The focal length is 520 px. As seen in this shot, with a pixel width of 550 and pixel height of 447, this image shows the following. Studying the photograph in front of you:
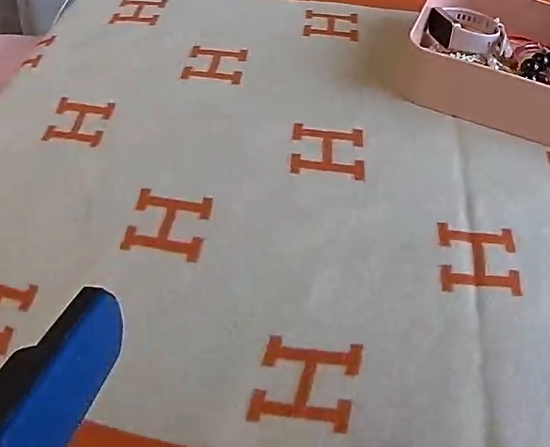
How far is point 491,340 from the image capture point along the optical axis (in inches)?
9.59

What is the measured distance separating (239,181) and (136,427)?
156 mm

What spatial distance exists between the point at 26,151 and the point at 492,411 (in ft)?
1.06

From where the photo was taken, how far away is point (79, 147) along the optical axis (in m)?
0.33

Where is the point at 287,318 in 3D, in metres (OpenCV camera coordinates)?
(0.006, 0.048, 0.258)

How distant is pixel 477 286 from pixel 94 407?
0.20 m

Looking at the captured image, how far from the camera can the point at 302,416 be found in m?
0.23

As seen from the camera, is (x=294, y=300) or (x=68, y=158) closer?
(x=294, y=300)

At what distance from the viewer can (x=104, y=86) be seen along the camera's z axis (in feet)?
1.21

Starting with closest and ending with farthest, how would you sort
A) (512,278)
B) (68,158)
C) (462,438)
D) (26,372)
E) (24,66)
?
1. (26,372)
2. (462,438)
3. (512,278)
4. (68,158)
5. (24,66)

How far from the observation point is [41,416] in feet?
0.27

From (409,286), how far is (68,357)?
0.667 ft

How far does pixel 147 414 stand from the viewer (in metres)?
0.23

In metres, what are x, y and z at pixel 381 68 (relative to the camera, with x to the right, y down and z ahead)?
(0.080, -0.117, 0.377)

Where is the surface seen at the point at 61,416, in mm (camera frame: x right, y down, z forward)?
(-41, 38, 90)

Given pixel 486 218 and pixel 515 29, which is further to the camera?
pixel 515 29

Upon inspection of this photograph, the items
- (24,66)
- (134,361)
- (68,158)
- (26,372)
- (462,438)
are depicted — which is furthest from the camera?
(24,66)

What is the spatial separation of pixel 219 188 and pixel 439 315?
0.475 feet

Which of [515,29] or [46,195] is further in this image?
[515,29]

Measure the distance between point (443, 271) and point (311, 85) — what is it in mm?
170

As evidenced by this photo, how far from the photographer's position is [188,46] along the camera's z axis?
0.40m

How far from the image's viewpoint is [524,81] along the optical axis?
29.7 cm

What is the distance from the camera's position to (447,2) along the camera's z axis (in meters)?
0.40
